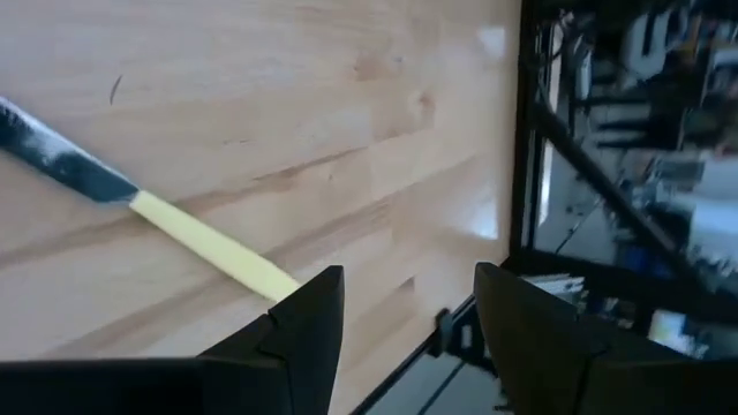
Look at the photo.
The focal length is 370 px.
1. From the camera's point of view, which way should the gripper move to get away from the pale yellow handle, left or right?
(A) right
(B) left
A
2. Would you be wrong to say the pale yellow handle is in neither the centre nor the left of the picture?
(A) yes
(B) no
A
